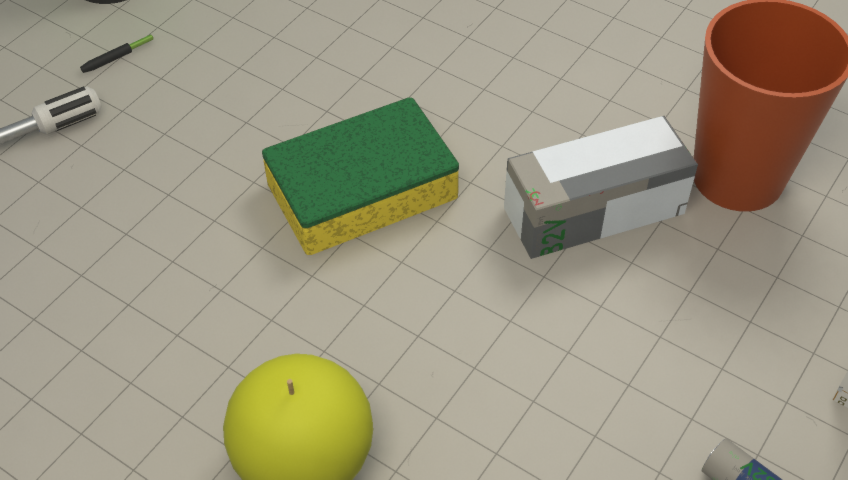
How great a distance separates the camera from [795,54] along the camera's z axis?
25.67 inches

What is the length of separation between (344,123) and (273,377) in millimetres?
205

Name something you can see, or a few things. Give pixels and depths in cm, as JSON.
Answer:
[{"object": "plug", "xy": [113, 54], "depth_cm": 76.3}, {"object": "box", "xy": [598, 186], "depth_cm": 63.2}]

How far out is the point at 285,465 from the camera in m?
0.52

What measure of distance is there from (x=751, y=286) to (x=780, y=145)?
0.08 m

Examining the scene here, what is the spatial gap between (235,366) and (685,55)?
37.6 centimetres

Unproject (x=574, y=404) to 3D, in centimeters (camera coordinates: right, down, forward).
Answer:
(8.0, 8.8, 59.8)

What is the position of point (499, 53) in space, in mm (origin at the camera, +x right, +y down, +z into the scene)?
(52, -128, 770)

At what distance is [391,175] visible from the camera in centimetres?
65.8

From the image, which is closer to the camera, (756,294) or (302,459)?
(302,459)

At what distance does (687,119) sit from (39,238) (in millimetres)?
413

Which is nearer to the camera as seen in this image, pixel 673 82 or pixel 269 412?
pixel 269 412

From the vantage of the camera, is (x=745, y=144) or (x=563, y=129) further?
(x=563, y=129)

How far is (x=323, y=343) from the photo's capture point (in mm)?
623

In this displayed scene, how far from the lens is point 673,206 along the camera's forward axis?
2.191ft

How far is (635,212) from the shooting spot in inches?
25.93

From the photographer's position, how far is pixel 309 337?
626 millimetres

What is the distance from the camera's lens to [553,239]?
25.61 inches
